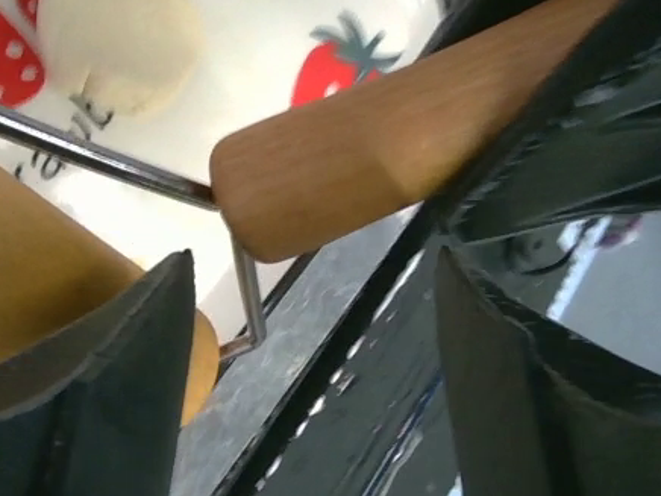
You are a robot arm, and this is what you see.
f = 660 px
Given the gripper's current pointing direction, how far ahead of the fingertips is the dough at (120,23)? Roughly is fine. 0.11 meters
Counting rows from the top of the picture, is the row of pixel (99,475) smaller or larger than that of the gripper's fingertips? Larger
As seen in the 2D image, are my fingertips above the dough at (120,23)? No
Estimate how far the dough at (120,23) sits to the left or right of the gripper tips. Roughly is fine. Left by 0.07 meters
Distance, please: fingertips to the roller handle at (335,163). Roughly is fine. 0.04 meters
